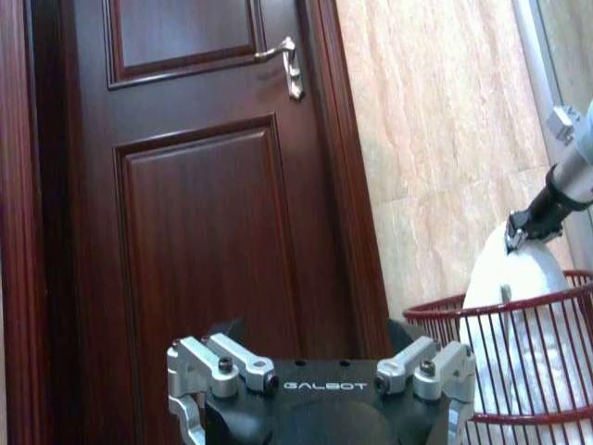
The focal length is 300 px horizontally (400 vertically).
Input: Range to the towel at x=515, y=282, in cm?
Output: 53.4 cm.
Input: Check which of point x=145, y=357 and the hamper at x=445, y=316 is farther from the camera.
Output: Point x=145, y=357.
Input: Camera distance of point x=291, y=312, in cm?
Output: 79.2 cm.
